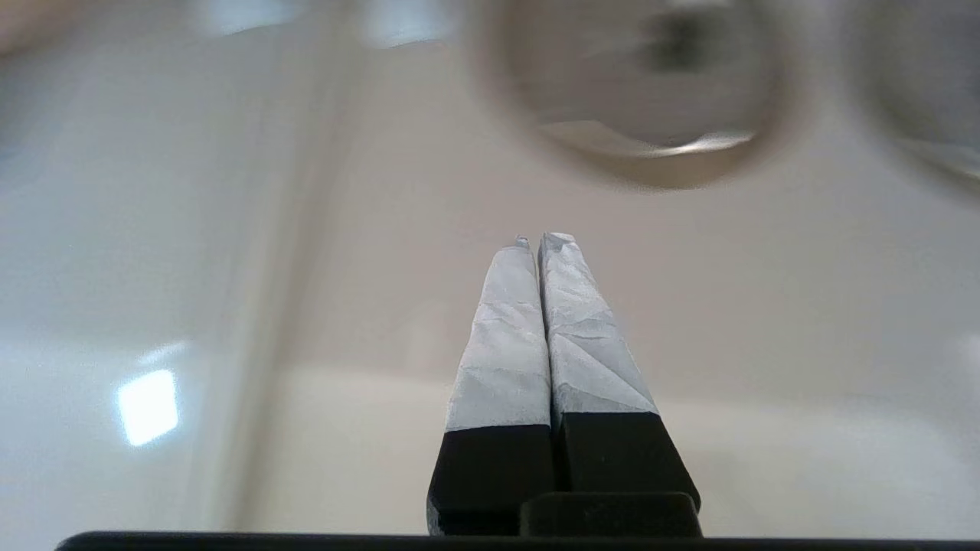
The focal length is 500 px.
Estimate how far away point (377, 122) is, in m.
0.444
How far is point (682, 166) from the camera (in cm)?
43.8
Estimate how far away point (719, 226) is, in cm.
42.2
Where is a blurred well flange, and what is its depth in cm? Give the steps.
Location: (636, 165)
Edges: (513, 94), (782, 94)
Span in pixels = 782 - 513 = 269 px
Physical span: about 25.3 cm
Distance from the camera = focal length * physical span / span in pixels = 500 * 25.3 / 269 = 47.0 cm
